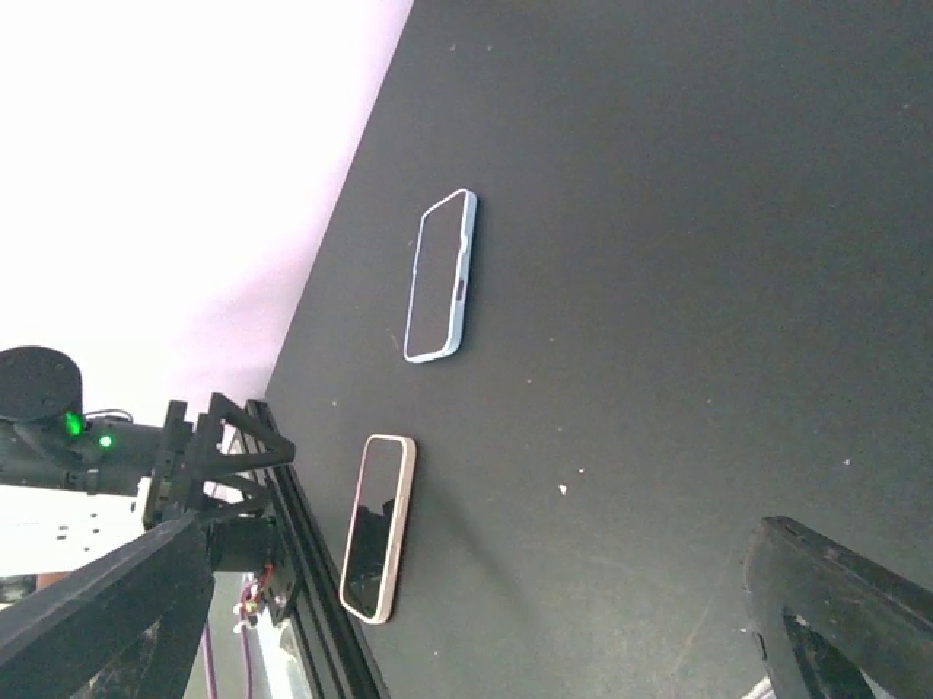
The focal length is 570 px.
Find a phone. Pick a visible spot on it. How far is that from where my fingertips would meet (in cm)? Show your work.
Where the fingertips would meet: at (477, 549), depth ≈ 9.6 cm
Phone: at (384, 484), depth ≈ 49.0 cm
Forward = object depth - fingertip depth = 49.0 - 9.6 = 39.4 cm
Right of the fingertips ≈ -6.9 cm
Down from the fingertips ≈ 8.1 cm
Total distance = sqrt(forward^2 + right^2 + down^2) = sqrt(39.4^2 + (-6.9)^2 + 8.1^2) = 40.8 cm
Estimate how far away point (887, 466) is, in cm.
21.5
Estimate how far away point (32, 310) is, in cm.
74.7
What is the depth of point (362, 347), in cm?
62.4
